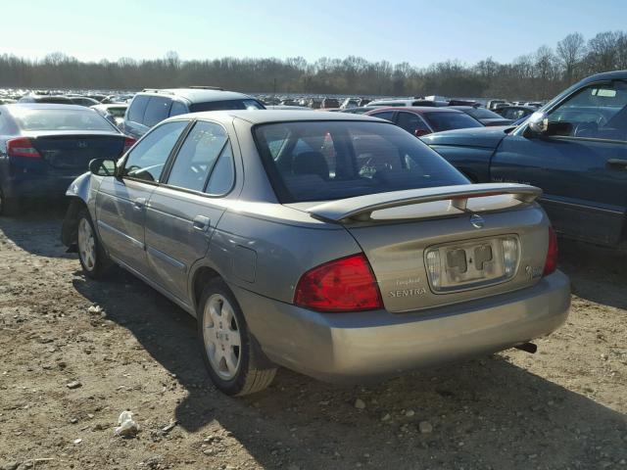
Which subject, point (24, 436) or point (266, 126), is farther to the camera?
point (266, 126)

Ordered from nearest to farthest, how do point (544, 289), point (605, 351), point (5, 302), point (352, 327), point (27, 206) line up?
1. point (352, 327)
2. point (544, 289)
3. point (605, 351)
4. point (5, 302)
5. point (27, 206)

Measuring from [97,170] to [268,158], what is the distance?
7.14 ft

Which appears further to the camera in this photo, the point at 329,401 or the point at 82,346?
the point at 82,346

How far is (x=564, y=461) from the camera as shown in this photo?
8.80 ft

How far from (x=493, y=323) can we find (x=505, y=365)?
100 cm

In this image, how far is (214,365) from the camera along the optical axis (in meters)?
3.37

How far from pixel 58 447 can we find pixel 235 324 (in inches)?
40.0

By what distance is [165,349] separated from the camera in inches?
156

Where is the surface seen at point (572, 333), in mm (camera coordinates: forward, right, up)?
(4203, 1830, -695)

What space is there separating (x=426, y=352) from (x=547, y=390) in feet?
3.72

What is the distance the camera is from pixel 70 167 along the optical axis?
7.79 metres

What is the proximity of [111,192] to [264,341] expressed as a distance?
244 cm

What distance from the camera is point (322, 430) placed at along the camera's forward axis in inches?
116

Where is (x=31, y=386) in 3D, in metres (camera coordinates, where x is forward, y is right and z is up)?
(3.43, -1.62, -0.87)

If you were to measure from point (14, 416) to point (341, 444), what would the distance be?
5.61 ft

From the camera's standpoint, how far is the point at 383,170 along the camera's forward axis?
3.50 m

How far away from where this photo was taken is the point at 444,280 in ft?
9.07

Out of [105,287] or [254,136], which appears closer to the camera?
[254,136]

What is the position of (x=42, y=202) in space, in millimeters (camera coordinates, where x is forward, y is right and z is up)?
(8008, -3644, 442)

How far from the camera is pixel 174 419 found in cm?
306

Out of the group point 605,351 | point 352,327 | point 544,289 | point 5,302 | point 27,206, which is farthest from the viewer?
point 27,206

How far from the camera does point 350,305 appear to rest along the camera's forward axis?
2.60m
